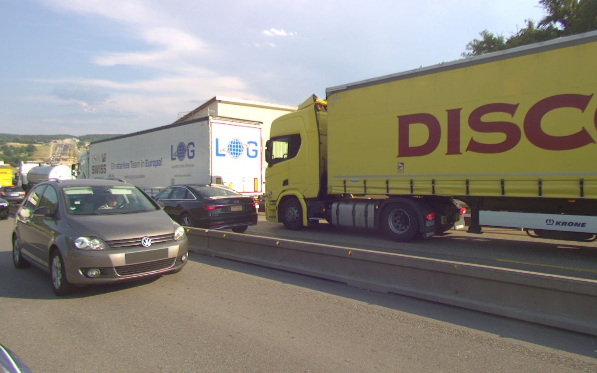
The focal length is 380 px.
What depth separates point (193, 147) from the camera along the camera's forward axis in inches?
600

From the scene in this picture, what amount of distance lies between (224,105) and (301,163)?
2511 centimetres

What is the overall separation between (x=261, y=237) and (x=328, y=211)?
1.99 m

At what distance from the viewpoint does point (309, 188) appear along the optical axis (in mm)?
11072

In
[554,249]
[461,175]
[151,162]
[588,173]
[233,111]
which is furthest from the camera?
[233,111]

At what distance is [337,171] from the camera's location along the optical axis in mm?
10313

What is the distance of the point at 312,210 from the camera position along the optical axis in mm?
11076

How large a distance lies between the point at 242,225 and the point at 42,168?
35183 millimetres

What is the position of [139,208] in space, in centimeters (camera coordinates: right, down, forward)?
(-279, 37, 680)

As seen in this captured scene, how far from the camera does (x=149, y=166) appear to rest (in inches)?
713

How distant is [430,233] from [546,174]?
2.81 meters

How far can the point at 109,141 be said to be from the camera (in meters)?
21.8

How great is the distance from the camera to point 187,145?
15510 millimetres

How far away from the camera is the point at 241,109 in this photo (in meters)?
35.9

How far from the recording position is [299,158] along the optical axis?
11.3m

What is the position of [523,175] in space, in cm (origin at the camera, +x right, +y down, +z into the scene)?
(440, -20, 724)

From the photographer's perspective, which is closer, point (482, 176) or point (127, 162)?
point (482, 176)

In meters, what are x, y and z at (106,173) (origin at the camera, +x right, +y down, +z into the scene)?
(-10.73, -0.70, 21.85)

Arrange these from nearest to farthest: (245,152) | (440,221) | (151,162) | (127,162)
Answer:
(440,221), (245,152), (151,162), (127,162)

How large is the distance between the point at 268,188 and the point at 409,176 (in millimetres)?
5050

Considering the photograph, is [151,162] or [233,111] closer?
[151,162]

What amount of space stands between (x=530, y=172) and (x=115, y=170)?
19953 mm

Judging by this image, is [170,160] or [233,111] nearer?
[170,160]
